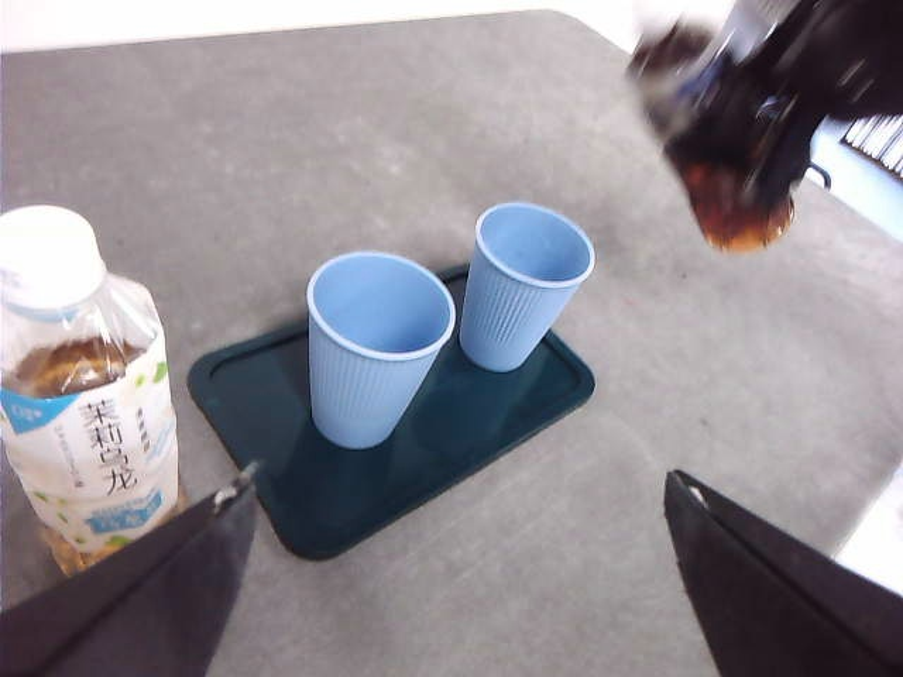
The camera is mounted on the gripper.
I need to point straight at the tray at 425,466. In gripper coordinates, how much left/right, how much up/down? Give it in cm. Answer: 2.5 cm left; 15.5 cm down
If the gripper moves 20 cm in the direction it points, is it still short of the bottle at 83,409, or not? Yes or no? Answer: No
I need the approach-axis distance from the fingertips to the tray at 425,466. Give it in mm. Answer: 261 mm
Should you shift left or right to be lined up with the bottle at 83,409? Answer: Left
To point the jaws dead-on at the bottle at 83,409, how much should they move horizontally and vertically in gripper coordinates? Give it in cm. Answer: 13.0 cm left; 2.8 cm down
